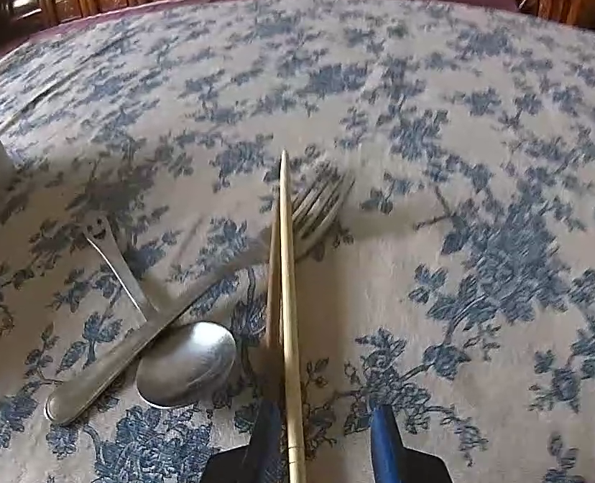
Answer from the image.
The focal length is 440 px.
- farther from camera (the surface at 68,471 vs the surface at 334,57): the surface at 334,57
- distance camera to the surface at 312,231: 8.5 inches
- the surface at 522,34 vs the surface at 290,263 nearer: the surface at 290,263
- range to the surface at 139,72: 16.3 inches
